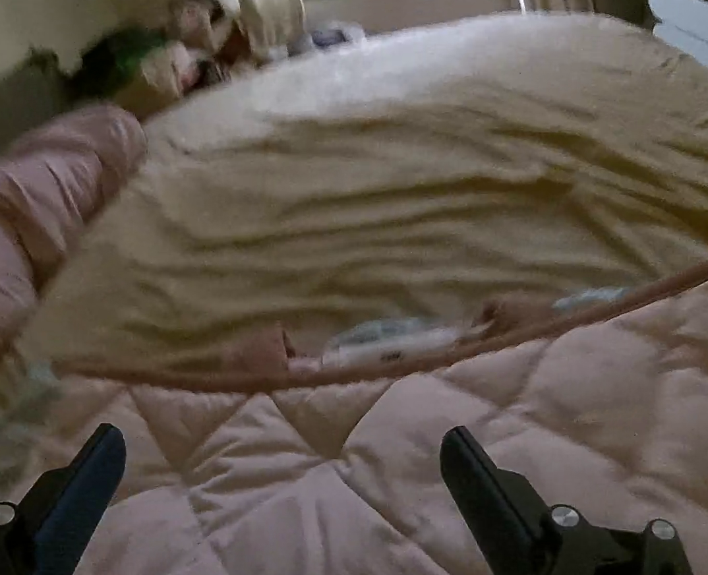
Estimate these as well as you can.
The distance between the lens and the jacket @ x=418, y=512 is 5.8 inches.
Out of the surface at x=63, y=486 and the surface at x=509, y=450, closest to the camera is the surface at x=63, y=486.
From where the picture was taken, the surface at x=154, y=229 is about 23.9 inches away.
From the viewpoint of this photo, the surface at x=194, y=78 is 58.6 inches away.
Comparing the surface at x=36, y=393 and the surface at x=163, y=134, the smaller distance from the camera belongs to the surface at x=36, y=393.
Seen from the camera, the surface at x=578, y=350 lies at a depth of 7.0 inches.
